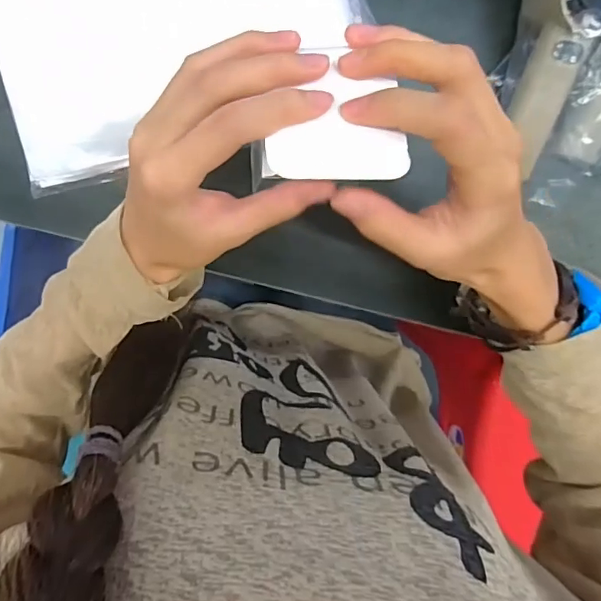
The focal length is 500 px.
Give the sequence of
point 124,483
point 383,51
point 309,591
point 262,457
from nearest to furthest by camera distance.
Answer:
point 383,51
point 309,591
point 124,483
point 262,457

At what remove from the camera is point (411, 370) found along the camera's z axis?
0.572 meters

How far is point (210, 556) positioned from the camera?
0.224 m

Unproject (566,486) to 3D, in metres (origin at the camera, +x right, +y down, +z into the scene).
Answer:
(0.172, 0.117, 0.386)

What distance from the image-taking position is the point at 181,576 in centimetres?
21.5

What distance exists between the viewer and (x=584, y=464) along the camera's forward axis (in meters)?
0.370

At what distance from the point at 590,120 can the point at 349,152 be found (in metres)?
0.247

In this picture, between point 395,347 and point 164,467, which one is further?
point 395,347

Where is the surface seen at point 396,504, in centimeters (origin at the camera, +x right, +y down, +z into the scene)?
(4.2, 9.2, 26.4)

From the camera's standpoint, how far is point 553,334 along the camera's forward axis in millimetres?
306

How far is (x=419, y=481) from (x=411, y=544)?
4.1 cm

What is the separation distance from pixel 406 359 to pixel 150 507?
37.5 centimetres

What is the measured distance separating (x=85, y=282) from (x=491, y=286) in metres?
0.220

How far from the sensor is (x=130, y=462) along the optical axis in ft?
0.844

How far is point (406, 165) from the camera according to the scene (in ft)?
0.666

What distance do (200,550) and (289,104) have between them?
18.7 centimetres

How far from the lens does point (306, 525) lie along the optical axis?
24.4 cm

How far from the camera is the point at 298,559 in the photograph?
22.9 centimetres

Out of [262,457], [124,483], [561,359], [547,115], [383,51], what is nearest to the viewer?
[383,51]

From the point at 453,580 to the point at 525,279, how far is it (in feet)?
0.478

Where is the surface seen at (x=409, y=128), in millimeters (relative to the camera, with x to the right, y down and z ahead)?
(42, -69, 197)

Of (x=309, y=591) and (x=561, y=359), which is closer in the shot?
(x=309, y=591)

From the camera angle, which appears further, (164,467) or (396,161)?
(164,467)
